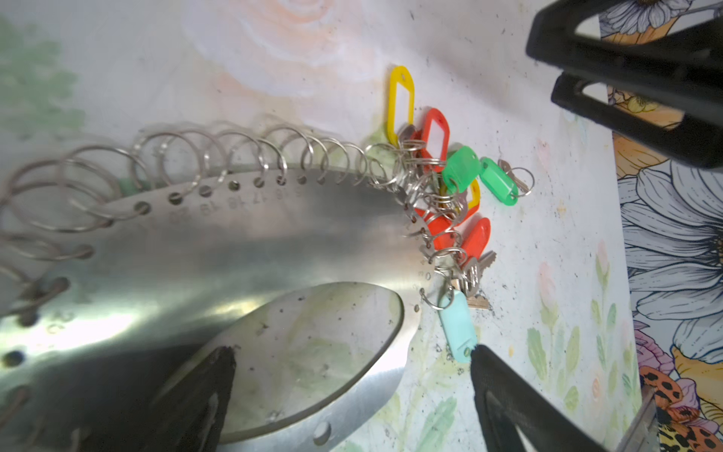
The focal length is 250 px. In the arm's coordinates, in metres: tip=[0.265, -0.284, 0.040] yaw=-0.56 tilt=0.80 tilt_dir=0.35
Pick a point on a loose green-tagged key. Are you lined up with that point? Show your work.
Loose green-tagged key: pixel (498, 180)
Spot straight below the gripper: (316, 342)
Error right in the picture ≈ 0.158 m
Error up in the picture ≈ 0.093 m
Picture right, in the arm's axes = (cos(yaw), sin(yaw)) = (cos(-0.56), sin(-0.56)) = (0.847, -0.531)
Picture up, in the arm's axes = (-sin(yaw), cos(yaw)) = (0.531, 0.847)
Move = error right · picture right + error up · picture up = 0.158 · (0.847, -0.531) + 0.093 · (0.531, 0.847) = (0.183, -0.005) m
Target = tip + move = (0.265, -0.284) + (0.183, -0.005) = (0.448, -0.289) m
Distance to move = √(0.183² + (-0.005)²) = 0.183 m
Lined up (within 0.02 m)? 0.183 ≥ 0.02, so no
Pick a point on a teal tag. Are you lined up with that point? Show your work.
Teal tag: pixel (455, 329)
Spot straight below the gripper: (316, 342)
Error right in the picture ≈ 0.100 m
Error up in the picture ≈ -0.008 m (measured parallel to the ground, though from here the point appears above the landing spot)
Picture right, in the arm's axes = (cos(yaw), sin(yaw)) = (cos(-0.56), sin(-0.56)) = (0.847, -0.531)
Picture up, in the arm's axes = (-sin(yaw), cos(yaw)) = (0.531, 0.847)
Move = error right · picture right + error up · picture up = 0.100 · (0.847, -0.531) + (-0.008) · (0.531, 0.847) = (0.080, -0.060) m
Target = tip + move = (0.265, -0.284) + (0.080, -0.060) = (0.345, -0.344) m
Distance to move = √(0.080² + (-0.060)²) = 0.100 m
Lined up (within 0.02 m)? 0.100 ≥ 0.02, so no
